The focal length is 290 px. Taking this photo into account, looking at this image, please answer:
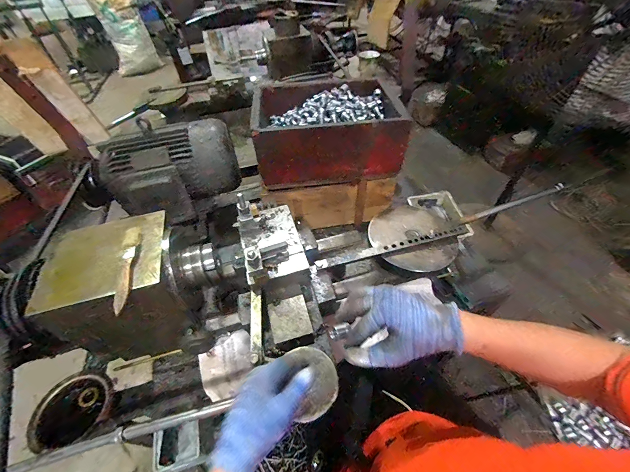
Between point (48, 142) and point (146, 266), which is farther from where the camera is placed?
point (48, 142)

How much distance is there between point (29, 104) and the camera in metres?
0.734

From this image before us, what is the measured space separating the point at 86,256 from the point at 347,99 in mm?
649

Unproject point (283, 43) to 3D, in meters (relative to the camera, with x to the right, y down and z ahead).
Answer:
(-0.127, -0.795, 1.180)

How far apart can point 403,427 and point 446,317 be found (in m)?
0.270

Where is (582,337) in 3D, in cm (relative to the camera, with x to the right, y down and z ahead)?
(30.4, 11.5, 32.5)

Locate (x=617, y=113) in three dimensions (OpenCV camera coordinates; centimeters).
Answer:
(58.0, -23.6, 54.8)

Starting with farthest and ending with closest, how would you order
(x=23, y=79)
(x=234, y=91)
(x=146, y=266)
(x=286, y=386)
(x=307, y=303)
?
(x=234, y=91) > (x=23, y=79) > (x=307, y=303) > (x=146, y=266) > (x=286, y=386)

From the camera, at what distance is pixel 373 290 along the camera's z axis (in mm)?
349

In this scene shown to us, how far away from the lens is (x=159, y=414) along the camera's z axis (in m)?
0.573

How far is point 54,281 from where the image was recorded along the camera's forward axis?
1.321 feet

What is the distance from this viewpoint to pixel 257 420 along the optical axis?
28.1 cm

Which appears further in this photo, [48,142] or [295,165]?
[48,142]

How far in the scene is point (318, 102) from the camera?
0.739 m

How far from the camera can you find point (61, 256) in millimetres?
430

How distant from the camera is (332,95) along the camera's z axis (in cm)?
76.1

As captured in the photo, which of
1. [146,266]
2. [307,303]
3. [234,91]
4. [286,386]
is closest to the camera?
[286,386]

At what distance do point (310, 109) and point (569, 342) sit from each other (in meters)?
0.682

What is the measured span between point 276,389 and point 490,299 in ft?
1.942

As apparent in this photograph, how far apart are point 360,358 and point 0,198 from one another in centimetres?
233.3

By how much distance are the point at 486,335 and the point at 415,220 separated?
1.196ft

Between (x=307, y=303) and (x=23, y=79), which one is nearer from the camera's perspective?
(x=307, y=303)

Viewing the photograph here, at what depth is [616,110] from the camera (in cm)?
55.0
